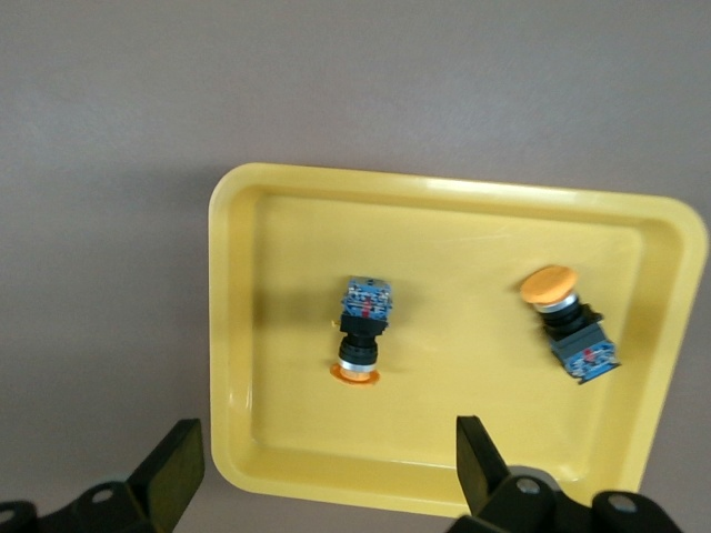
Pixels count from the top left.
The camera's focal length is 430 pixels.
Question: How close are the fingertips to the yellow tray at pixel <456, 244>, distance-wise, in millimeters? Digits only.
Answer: 184

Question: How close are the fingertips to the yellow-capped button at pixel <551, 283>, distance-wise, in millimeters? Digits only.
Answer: 199

